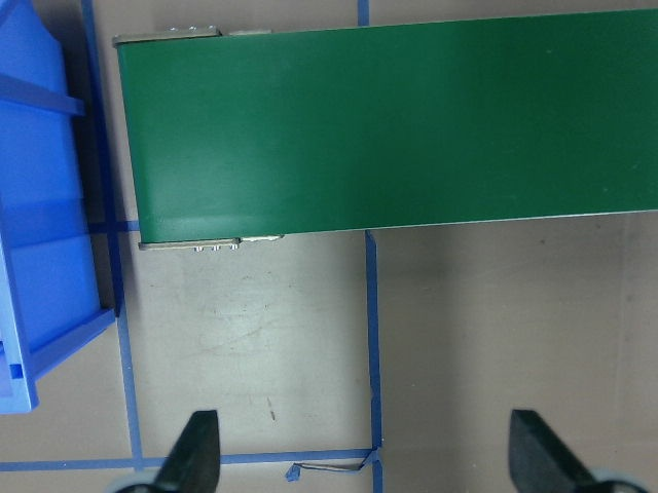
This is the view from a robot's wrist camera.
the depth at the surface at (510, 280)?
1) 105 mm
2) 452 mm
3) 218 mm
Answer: 2
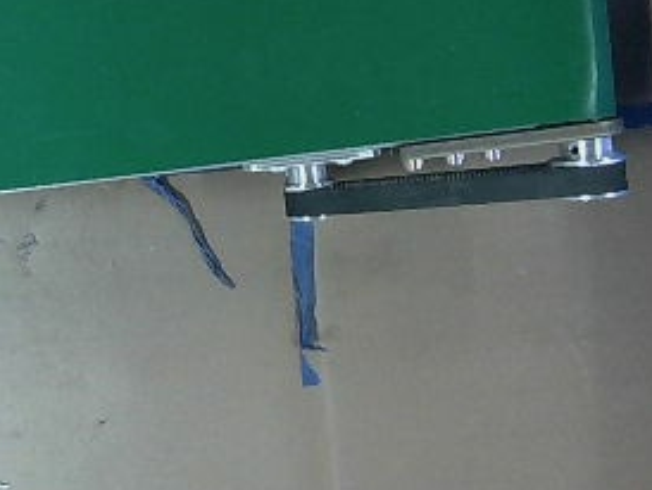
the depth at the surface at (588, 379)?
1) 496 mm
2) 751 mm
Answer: 1
